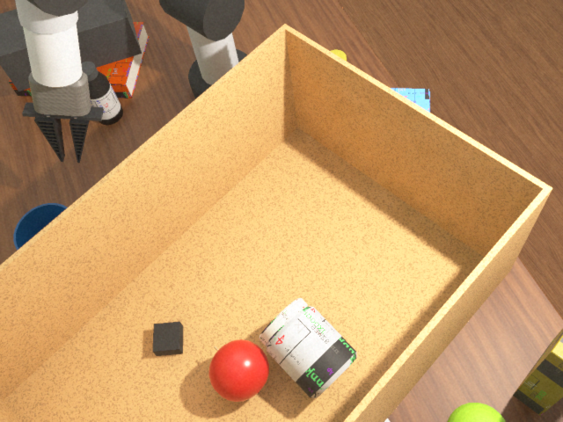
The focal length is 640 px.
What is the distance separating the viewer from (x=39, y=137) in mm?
1085

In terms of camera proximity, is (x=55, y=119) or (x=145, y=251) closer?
(x=55, y=119)

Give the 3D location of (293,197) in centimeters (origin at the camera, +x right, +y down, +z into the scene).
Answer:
(1.8, -2.1, 97.3)

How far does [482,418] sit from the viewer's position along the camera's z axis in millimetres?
731

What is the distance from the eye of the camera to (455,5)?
90.84 inches

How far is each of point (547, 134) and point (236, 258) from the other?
1.430 metres

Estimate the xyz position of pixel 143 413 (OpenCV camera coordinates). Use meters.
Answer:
(-0.179, 0.264, 0.835)

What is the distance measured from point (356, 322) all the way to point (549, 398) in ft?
0.831

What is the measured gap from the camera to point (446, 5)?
231.2 centimetres

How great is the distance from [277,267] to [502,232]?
1.017 feet

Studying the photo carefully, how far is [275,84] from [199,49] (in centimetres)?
15.8

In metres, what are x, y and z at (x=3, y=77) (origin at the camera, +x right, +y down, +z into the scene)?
(-0.505, -0.242, 1.162)

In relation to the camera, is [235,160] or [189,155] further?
[235,160]

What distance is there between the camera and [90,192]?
751mm

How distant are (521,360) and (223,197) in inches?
18.91

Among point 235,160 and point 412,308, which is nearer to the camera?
point 412,308

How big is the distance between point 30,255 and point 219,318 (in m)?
0.273

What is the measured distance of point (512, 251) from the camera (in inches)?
30.00

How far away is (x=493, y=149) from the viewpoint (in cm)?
199.3

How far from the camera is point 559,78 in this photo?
2102mm

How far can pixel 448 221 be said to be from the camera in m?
0.896
